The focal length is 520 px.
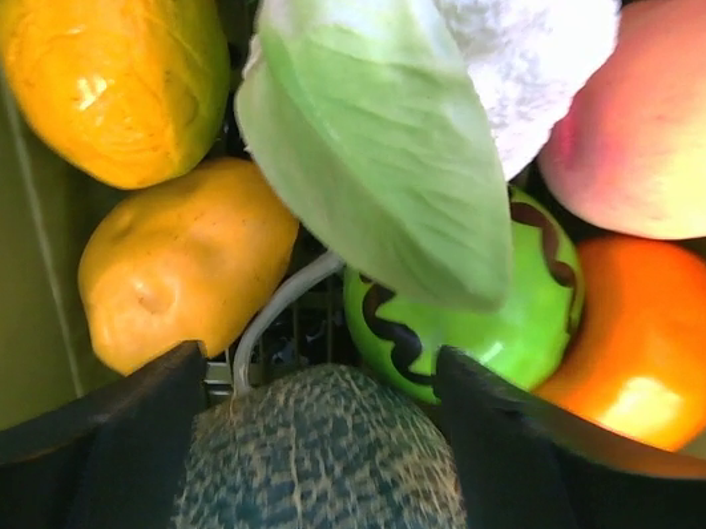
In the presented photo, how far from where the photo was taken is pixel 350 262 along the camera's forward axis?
0.113 m

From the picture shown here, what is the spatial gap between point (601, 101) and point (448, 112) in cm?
8.1

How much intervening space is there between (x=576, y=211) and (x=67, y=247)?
18.4 cm

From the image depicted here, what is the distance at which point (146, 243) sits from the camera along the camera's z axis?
16.7 centimetres

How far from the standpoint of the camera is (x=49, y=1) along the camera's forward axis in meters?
0.131

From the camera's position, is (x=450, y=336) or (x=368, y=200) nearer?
(x=368, y=200)

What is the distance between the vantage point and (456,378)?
0.120m

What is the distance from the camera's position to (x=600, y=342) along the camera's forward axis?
6.75 inches

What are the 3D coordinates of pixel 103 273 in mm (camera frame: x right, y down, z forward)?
(-84, 3, 170)

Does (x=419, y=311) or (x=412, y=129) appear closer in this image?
(x=412, y=129)

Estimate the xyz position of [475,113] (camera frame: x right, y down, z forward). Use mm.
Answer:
(21, -26, 91)

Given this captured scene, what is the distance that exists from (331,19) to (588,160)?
98mm

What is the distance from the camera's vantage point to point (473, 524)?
105 millimetres

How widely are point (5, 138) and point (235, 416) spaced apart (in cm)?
11.7

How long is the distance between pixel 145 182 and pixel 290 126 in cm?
7.9

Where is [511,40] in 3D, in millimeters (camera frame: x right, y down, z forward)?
(31, -44, 105)

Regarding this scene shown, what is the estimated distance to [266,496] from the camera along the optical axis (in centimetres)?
13.0

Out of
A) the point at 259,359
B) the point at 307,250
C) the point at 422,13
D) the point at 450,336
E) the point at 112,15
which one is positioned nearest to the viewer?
the point at 422,13

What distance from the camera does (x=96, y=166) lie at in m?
0.154

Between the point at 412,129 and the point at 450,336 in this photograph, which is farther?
the point at 450,336

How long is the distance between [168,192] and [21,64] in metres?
0.053

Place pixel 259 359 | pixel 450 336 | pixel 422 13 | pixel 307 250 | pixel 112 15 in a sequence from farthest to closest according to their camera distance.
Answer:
pixel 259 359
pixel 307 250
pixel 450 336
pixel 112 15
pixel 422 13

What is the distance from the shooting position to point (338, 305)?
23.7 cm
